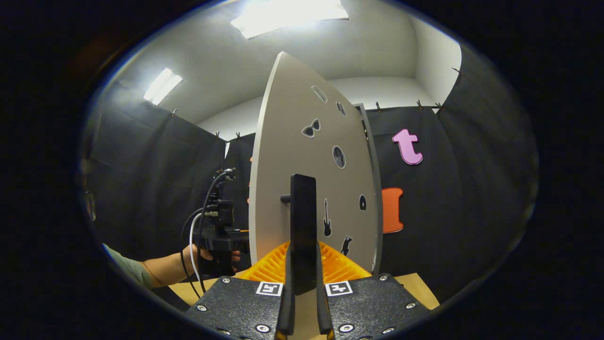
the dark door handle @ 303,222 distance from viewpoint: 0.15 m
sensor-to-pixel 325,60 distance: 1.51 m
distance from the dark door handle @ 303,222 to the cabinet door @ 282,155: 0.10 m
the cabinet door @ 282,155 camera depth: 0.19 m
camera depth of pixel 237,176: 1.34 m
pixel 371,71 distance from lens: 1.59 m
